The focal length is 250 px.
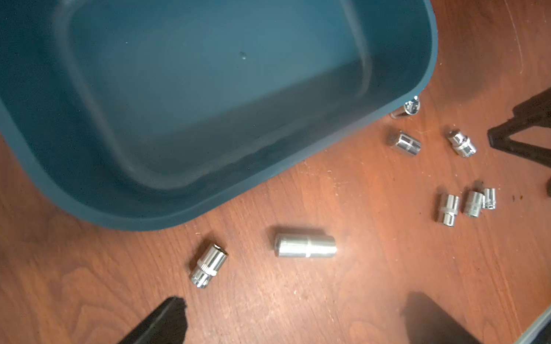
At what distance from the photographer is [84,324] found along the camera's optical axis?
17.4 centimetres

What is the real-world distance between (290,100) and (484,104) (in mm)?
238

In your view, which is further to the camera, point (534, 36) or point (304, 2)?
point (534, 36)

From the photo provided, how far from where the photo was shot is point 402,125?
0.23 meters

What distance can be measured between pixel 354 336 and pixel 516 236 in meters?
0.23

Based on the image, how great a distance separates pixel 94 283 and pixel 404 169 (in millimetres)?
259

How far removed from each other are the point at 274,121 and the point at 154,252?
4.82 inches

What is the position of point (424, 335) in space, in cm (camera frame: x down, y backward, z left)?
(5.0, -7.9, -4.9)

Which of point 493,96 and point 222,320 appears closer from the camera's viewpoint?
point 222,320

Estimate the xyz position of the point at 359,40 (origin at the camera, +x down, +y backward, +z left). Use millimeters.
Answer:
(-114, -216, -78)

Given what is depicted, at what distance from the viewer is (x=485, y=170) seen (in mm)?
262

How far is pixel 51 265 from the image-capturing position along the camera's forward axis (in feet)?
0.56

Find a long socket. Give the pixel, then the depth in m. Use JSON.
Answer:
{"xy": [306, 245], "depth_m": 0.193}

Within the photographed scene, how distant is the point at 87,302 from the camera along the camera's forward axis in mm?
174

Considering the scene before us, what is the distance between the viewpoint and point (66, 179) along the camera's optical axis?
121mm

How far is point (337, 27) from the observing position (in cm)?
21.1

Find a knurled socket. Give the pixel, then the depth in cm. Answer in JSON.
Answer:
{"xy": [209, 265], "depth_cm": 17.7}

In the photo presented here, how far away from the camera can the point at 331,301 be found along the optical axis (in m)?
0.22

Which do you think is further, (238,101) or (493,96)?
(493,96)
